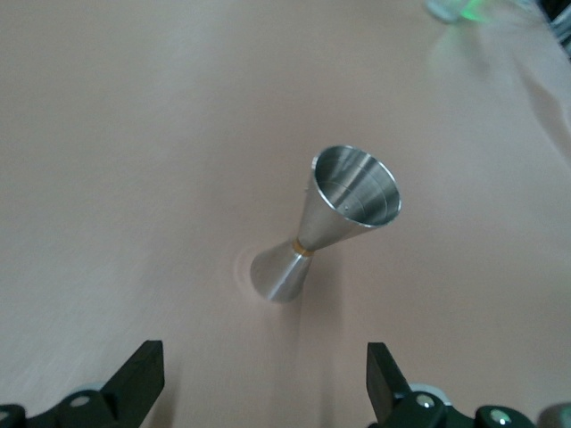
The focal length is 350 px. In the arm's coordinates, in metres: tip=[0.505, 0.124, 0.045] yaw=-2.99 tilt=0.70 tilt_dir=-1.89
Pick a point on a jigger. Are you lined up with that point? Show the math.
Jigger: at (351, 198)
Where the gripper would land if lowered vertically: (241, 362)
Error right in the picture: about 0.036 m
Error up in the picture: about 0.072 m
Picture right, in the arm's axes = (cos(yaw), sin(yaw)) = (cos(-2.99), sin(-2.99)) = (-0.989, -0.151)
Picture up, in the arm's axes = (-sin(yaw), cos(yaw)) = (0.151, -0.989)
Move = error right * picture right + error up * picture up = 0.036 * (-0.989, -0.151) + 0.072 * (0.151, -0.989) = (-0.025, -0.077) m
New position = tip + move = (0.505, 0.124) + (-0.025, -0.077) = (0.480, 0.047) m
Length of the move = sqrt((-0.025)^2 + (-0.077)^2) = 0.081 m
Lined up (within 0.02 m)? 0.081 >= 0.02, so no
